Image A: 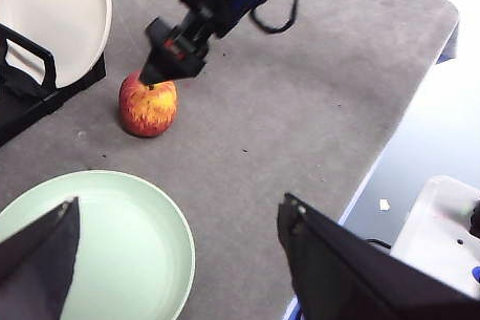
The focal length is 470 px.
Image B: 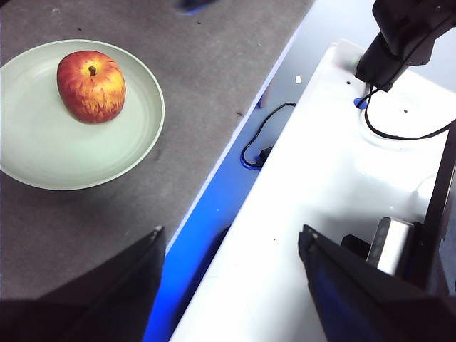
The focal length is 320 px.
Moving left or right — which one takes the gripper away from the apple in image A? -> right
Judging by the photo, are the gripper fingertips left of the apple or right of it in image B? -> right
